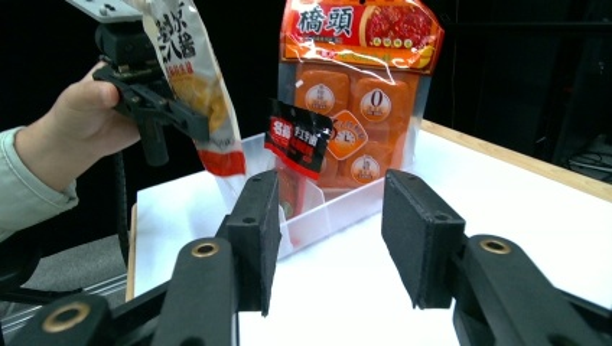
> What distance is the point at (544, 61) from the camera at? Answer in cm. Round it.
Approximately 131 cm.
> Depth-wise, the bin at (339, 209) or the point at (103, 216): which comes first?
The bin at (339, 209).
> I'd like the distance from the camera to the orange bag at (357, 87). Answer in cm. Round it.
Approximately 37 cm.
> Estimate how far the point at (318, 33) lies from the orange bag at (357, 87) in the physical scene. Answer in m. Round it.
Approximately 0.08 m.
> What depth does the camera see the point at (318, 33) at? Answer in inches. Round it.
Approximately 15 in.
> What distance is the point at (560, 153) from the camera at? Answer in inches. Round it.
Approximately 58 in.
